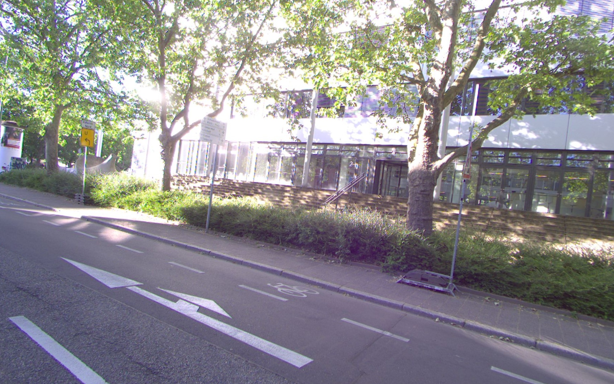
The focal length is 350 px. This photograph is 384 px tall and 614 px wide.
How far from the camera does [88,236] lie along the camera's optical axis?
8.85 m

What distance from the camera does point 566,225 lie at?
13.0m

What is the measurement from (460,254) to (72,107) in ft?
71.2

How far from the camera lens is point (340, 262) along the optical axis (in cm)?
881

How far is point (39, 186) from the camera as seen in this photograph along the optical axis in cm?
1855

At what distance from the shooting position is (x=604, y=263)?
7.47 meters

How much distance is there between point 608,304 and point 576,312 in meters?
0.55

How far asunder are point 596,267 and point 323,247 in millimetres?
6078

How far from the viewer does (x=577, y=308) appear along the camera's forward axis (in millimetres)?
6365

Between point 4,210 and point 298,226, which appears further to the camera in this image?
point 4,210

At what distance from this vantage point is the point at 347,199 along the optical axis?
1800cm

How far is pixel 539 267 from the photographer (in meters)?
7.28

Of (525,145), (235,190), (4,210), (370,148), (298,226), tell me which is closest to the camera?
(298,226)

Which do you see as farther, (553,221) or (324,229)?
(553,221)

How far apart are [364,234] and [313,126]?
1283 centimetres

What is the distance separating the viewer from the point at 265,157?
94.0 ft

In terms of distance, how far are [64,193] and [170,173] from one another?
6.73 m

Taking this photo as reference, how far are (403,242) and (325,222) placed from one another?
2.36 metres

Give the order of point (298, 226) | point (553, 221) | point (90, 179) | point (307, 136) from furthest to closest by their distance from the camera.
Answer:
point (307, 136) → point (90, 179) → point (553, 221) → point (298, 226)

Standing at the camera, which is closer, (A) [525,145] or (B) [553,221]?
(B) [553,221]

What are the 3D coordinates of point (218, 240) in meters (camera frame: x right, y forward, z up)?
(-2.58, 10.23, -1.37)

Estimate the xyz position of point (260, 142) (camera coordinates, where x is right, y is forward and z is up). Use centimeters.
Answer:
(-365, 2790, 374)

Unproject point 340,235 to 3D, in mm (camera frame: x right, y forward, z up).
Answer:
(867, 9027, -1070)
